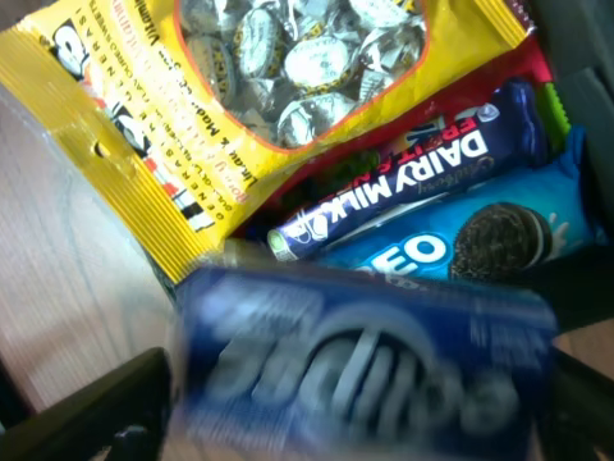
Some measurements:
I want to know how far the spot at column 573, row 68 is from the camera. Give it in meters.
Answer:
0.130 meters.
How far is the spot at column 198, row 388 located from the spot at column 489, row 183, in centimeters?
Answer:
13.8 centimeters.
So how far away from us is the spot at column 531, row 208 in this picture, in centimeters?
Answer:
16.0 centimeters.
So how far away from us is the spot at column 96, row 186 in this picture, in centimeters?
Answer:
17.2 centimeters.
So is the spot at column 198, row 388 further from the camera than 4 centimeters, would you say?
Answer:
Yes.
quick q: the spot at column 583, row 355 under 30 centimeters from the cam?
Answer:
Yes.
